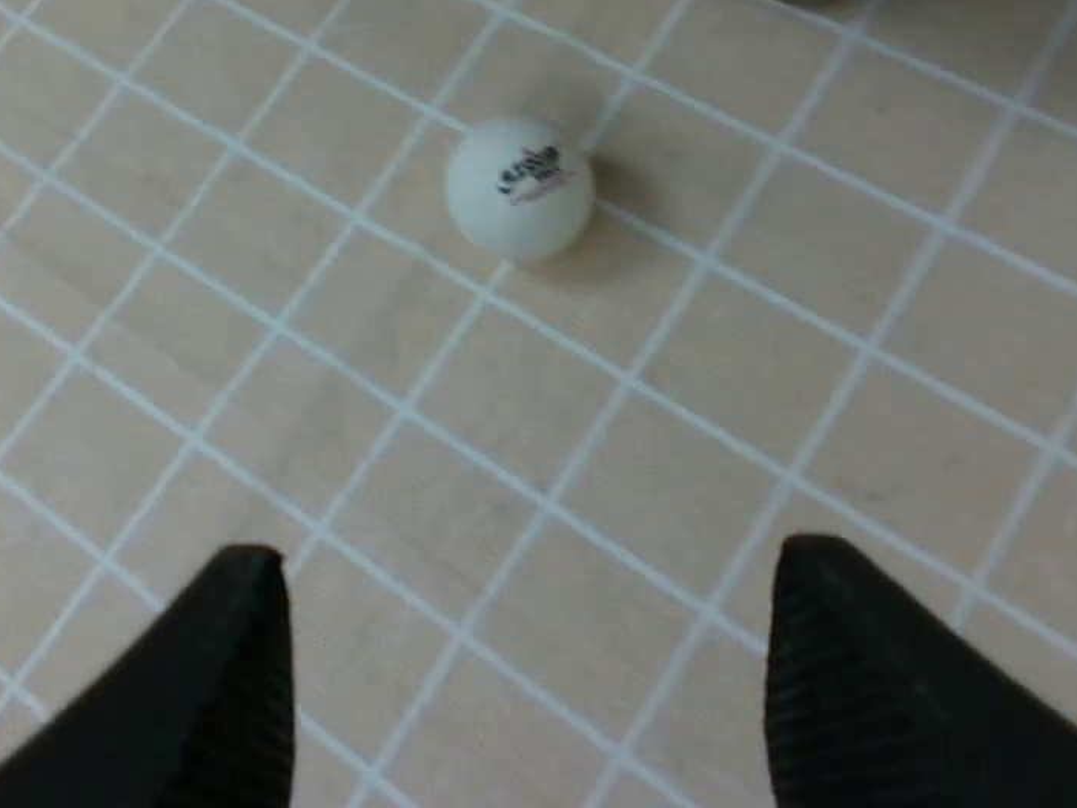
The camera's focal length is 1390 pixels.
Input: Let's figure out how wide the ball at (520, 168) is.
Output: roughly 4.0 cm
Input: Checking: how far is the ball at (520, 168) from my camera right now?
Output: roughly 36.0 cm
